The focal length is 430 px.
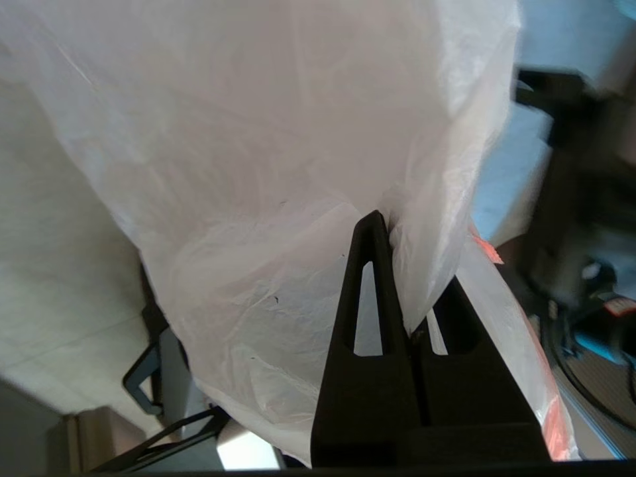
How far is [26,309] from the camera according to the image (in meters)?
0.739

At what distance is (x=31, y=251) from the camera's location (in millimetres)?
675

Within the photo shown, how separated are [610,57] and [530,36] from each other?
25.8 centimetres

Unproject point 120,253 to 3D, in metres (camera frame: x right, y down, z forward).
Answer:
(-0.324, 0.025, 0.742)

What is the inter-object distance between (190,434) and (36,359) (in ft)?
1.750

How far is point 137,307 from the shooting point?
2.764 feet

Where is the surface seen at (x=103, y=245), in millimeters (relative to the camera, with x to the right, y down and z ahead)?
(-341, 11, 718)

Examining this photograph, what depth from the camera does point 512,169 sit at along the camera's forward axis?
1.020 meters

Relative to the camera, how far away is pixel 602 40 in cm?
83.4

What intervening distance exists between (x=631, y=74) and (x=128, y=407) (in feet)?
4.582

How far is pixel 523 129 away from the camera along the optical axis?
36.78 inches

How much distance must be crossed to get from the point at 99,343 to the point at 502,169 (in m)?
0.947

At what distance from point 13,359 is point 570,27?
118.0cm

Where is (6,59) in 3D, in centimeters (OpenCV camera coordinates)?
(-34.9, -20.1, 51.9)

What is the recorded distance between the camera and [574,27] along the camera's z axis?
2.571 ft

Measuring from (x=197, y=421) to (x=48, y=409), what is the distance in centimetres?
66.6

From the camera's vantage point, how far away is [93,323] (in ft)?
2.689

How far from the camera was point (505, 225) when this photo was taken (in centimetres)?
118.7
